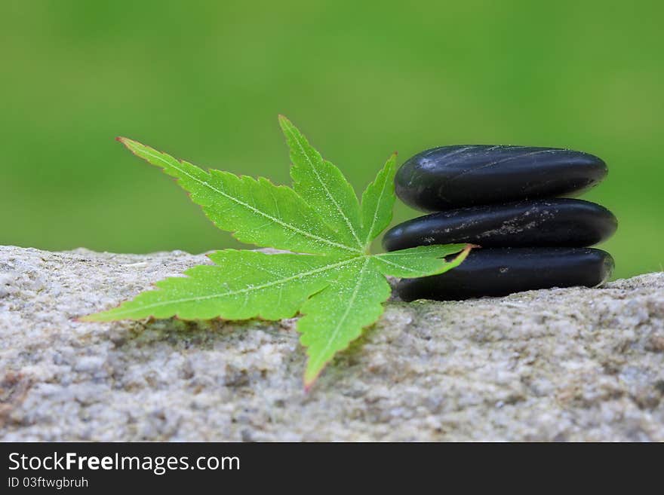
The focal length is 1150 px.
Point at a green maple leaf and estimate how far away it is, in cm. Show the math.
Location: (295, 228)
Edges: (81, 319), (467, 252)
Size in the image = sqrt((467 - 81)^2 + (319 - 252)^2) = 392 px
True size: about 7.2 cm
Depth = focal length * true size / size in the image = 1150 * 7.2 / 392 = 21.1 cm
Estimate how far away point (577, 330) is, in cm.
19.6
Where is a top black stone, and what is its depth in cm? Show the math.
Location: (494, 175)
Edges: (395, 181), (606, 169)
Size in the image = sqrt((606 - 395)^2 + (181 - 169)^2) = 211 px
True size: about 4.1 cm
Depth = focal length * true size / size in the image = 1150 * 4.1 / 211 = 22.3 cm
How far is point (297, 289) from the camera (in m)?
0.204
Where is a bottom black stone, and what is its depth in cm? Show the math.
Location: (511, 273)
Edges: (397, 288), (613, 261)
Size in the image = sqrt((613 - 397)^2 + (288 - 261)^2) = 218 px
True size: about 4.2 cm
Depth = focal length * true size / size in the image = 1150 * 4.2 / 218 = 22.2 cm
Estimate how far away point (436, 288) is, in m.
0.223
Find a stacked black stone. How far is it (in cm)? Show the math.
Location: (505, 219)
Edges: (389, 230), (616, 224)
Size in the image = sqrt((616 - 389)^2 + (230 - 224)^2) = 227 px
True size: about 4.4 cm
Depth = focal length * true size / size in the image = 1150 * 4.4 / 227 = 22.3 cm
